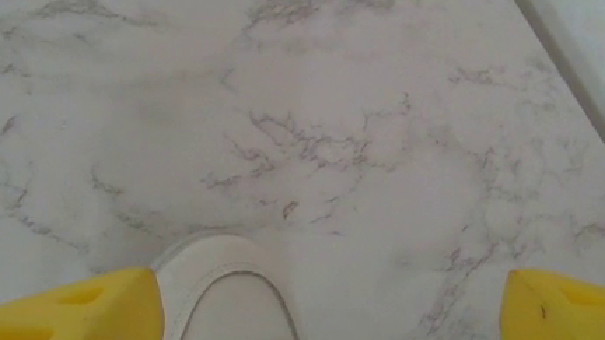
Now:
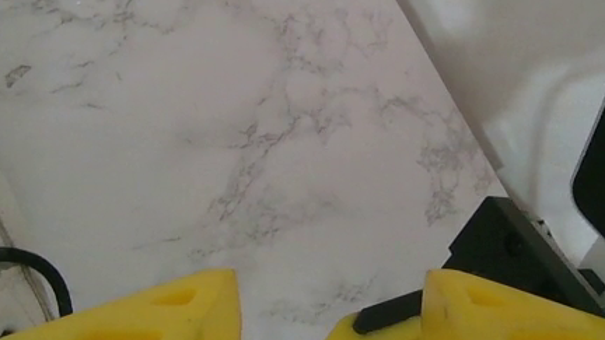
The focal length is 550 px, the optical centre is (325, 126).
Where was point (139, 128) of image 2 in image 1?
[368, 251]
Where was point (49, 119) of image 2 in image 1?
[309, 243]
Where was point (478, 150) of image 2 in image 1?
out of view
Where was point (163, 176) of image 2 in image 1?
[385, 293]
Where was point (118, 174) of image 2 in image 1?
[353, 289]
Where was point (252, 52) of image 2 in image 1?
[457, 184]
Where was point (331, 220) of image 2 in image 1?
out of view
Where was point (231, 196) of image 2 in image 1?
[437, 314]
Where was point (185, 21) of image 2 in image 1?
[404, 160]
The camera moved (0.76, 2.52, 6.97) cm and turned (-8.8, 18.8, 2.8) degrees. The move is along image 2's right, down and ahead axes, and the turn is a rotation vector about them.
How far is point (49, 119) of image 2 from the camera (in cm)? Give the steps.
Match in image 1: (309, 243)
Lens distortion: small
Corrected for the turn = (309, 243) rotated by (8.8, -18.8, -2.8) degrees = (126, 166)
Disparity in x = 126 - 49 = 77 px
Pixels from centre = 126 - 325 = -199 px
Depth = (focal length * move right - pixels from centre * move ahead) / disparity = (550 * 0.76 - (-199) * 6.97) / 77 = (418 - (-1387.03)) / 77 = 1805.03 / 77 = 23.4 cm
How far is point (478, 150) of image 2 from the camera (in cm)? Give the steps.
Match in image 1: out of view, so can't triangulate
Depth ≈ 58.2 cm
